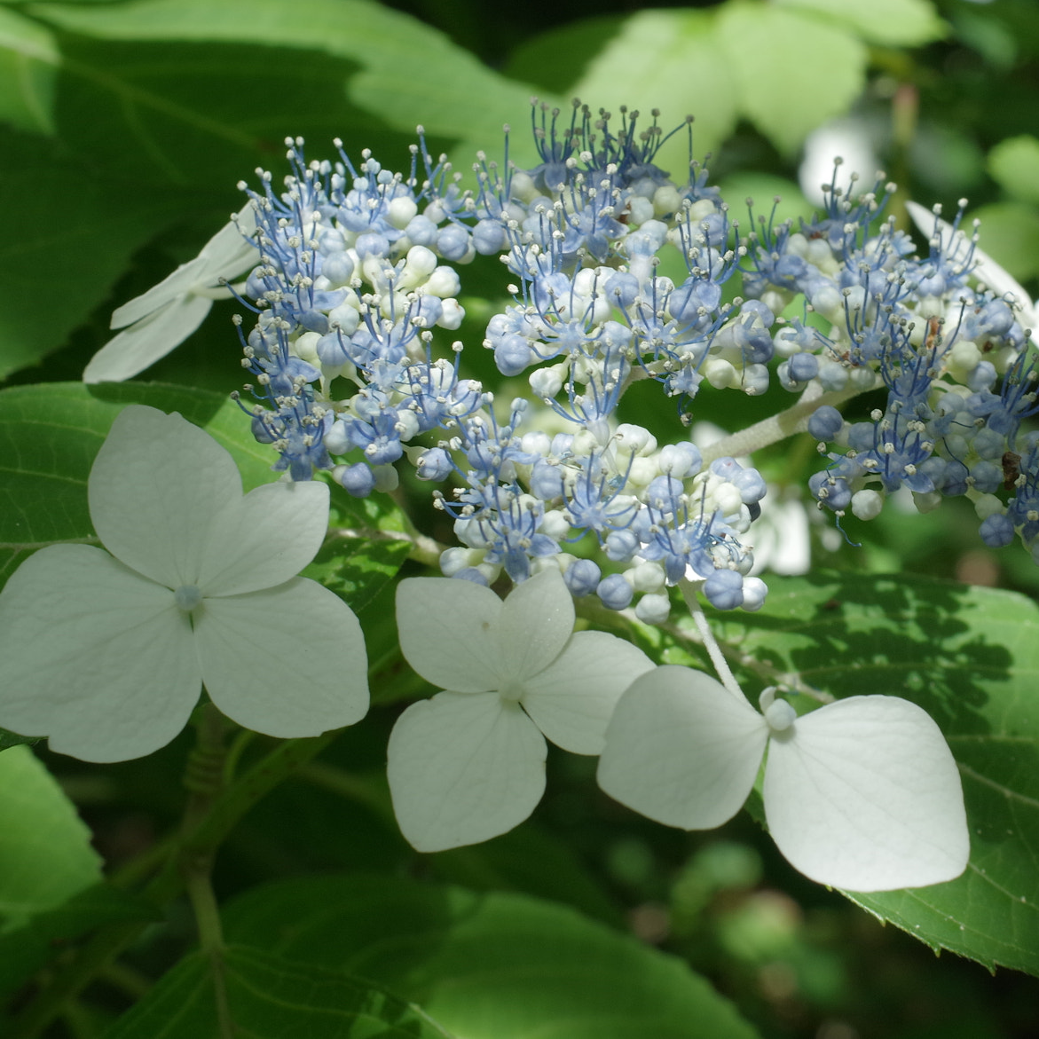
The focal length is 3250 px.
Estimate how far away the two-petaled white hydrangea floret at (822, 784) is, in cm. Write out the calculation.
Endpoints: (599, 755), (965, 809)
Physical size ~ 3.1 cm
Apparent size = sqrt((965 - 599)**2 + (809 - 755)**2) = 370 px
Depth = focal length * physical size / apparent size = 3250 * 3.1 / 370 = 27.2 cm
